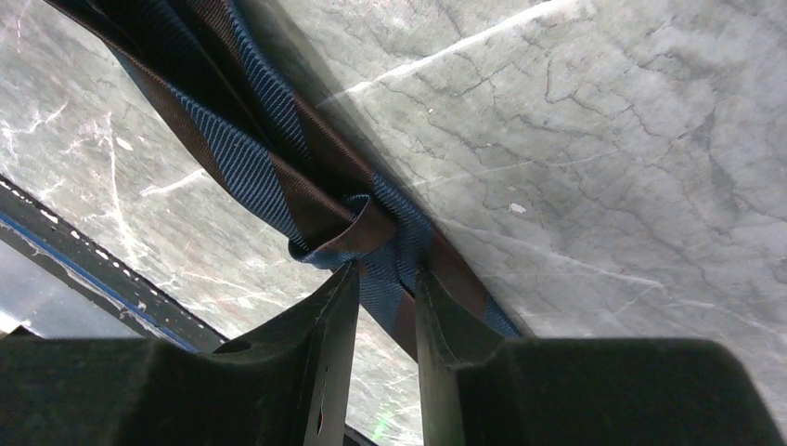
<question>lateral delta fingertips to the fabric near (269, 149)
Use millimeters.</question>
<answer>36 mm to the left</answer>
<question>Ignoring left-right and up-down, how far ahead of the fingers along the tool axis is the fabric? Use millimeters.</question>
<answer>17 mm</answer>
